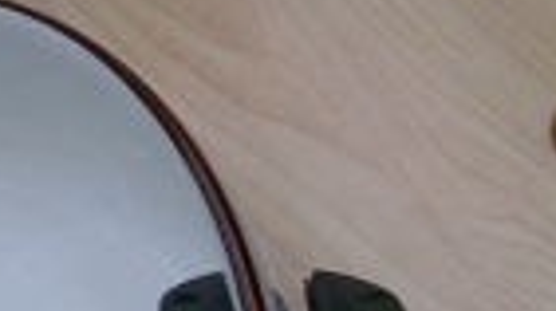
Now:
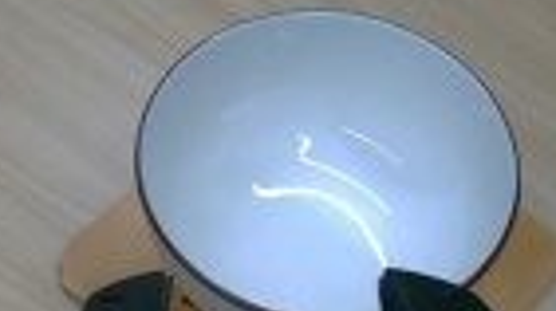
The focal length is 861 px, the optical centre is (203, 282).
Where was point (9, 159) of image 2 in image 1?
out of view
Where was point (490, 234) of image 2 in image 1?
out of view
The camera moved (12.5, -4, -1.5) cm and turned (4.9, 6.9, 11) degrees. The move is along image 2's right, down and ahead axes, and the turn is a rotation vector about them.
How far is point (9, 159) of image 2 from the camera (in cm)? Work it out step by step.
Match in image 1: out of view, so can't triangulate
Depth by eye ≈ 34.0 cm
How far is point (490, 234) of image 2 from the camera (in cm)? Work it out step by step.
Match in image 1: out of view, so can't triangulate
Depth by eye ≈ 24.7 cm
